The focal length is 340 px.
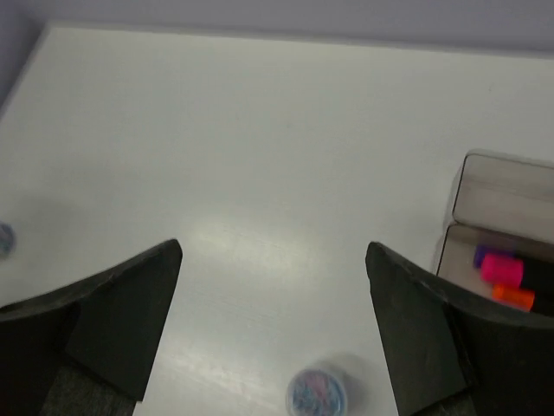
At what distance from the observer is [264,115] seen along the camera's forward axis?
48.0cm

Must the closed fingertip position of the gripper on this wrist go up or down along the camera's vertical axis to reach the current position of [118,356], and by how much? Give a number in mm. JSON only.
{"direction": "down", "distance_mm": 24}

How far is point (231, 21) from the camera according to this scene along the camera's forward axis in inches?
21.12

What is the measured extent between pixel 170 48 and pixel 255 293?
0.426 metres

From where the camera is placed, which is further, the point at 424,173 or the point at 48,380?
the point at 424,173

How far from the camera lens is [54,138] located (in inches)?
22.47

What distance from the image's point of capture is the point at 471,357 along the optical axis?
0.213 ft

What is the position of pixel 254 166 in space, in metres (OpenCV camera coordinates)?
(-0.039, -0.053, 0.461)

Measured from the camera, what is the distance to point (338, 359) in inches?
14.59

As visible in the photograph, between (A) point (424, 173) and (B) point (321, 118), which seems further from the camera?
(B) point (321, 118)

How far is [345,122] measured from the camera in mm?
446

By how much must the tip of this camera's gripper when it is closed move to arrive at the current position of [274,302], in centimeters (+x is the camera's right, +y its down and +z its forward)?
(-0.6, 9.5, 25.5)

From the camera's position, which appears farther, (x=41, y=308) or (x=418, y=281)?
(x=418, y=281)

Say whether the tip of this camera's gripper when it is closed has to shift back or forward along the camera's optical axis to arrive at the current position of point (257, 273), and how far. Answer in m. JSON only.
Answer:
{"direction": "forward", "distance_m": 0.270}

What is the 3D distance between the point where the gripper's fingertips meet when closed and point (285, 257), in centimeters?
27.1

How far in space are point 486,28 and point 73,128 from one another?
0.629 metres

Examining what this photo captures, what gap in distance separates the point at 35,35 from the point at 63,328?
2.927 ft

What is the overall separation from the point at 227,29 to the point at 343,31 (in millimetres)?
188

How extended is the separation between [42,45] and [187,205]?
487 mm

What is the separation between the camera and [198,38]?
0.552 metres

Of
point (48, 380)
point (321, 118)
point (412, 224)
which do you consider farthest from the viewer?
point (321, 118)

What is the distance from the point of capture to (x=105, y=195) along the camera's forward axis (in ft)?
1.676

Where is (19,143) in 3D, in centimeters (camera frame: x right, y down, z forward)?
(-46.3, -11.0, 58.9)

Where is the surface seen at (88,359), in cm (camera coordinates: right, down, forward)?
(-4.8, 3.7, 8.2)

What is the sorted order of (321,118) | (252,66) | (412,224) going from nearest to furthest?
(412,224) → (321,118) → (252,66)

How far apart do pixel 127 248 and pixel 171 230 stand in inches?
2.81

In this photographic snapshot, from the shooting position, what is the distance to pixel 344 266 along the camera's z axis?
396mm
